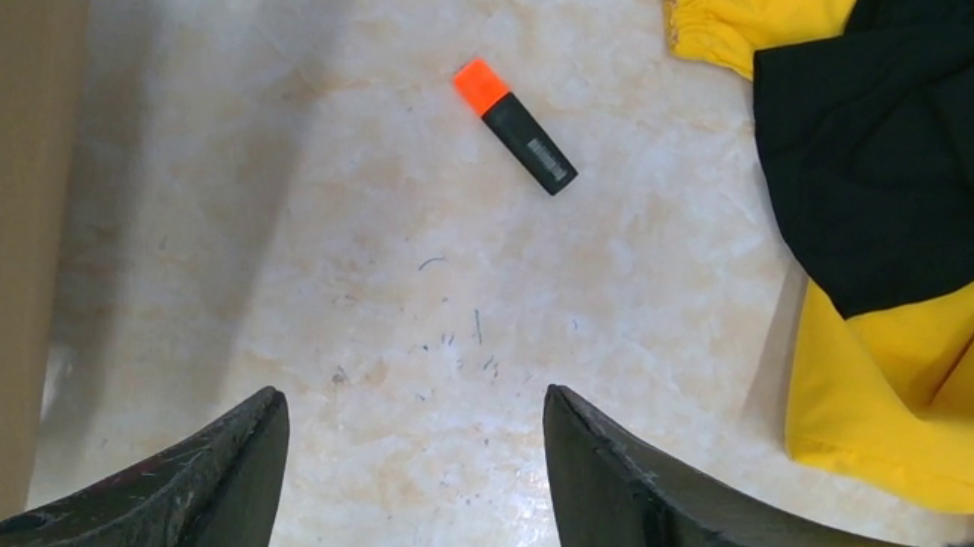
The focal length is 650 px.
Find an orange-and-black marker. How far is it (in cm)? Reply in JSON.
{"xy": [504, 114], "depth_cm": 43.3}
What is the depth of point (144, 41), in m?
0.453
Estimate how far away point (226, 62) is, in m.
0.452
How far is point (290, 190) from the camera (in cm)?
44.9
